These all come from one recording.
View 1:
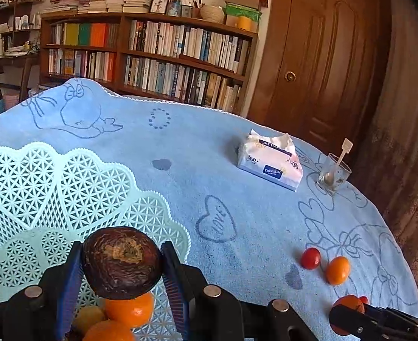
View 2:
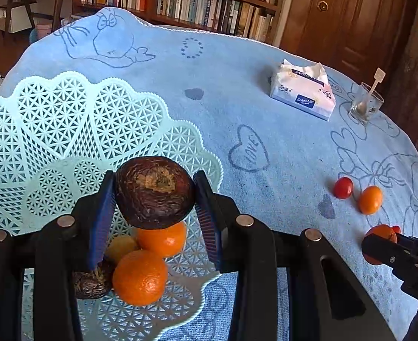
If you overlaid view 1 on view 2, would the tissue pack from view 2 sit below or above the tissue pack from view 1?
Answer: above
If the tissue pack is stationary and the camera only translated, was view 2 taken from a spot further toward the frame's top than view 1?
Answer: no
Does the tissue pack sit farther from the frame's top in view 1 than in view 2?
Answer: yes
